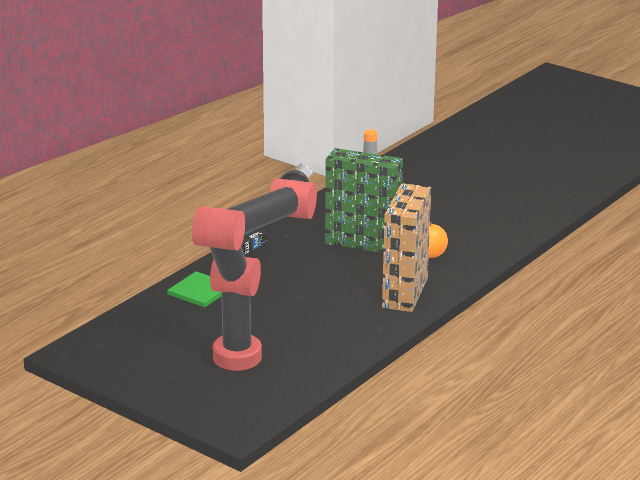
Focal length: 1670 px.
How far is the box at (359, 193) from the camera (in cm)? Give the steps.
Real size: about 21.7 cm
Opposite edges: (352, 247), (366, 153)
Size in pixels = sqrt((366 - 352)^2 + (247 - 153)^2) = 95 px
Distance from the camera = focal length * real size / size in pixels = 1670 * 21.7 / 95 = 381.5 cm
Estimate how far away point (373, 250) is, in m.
3.674
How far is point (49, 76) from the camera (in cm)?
583.0
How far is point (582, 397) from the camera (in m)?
4.613
